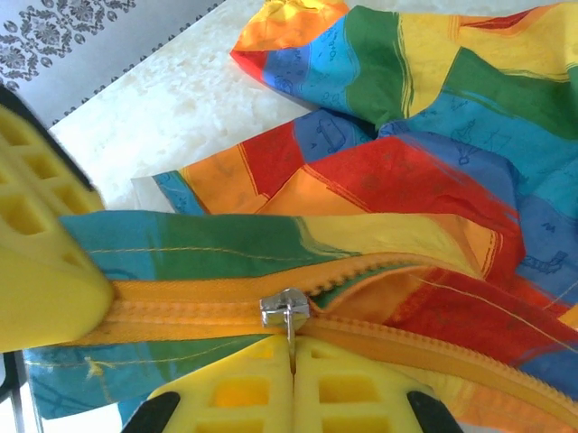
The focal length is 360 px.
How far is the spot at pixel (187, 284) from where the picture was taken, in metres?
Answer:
0.093 metres from the camera.
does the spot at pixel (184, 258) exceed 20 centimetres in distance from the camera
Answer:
no
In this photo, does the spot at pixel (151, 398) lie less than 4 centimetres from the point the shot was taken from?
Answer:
no
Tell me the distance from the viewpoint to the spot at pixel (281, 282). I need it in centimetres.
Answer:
About 9.7 centimetres from the camera.
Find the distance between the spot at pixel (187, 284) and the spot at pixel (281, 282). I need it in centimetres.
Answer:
Estimated: 2.5 centimetres.
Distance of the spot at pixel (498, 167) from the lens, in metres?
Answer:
Estimated at 0.239 metres.
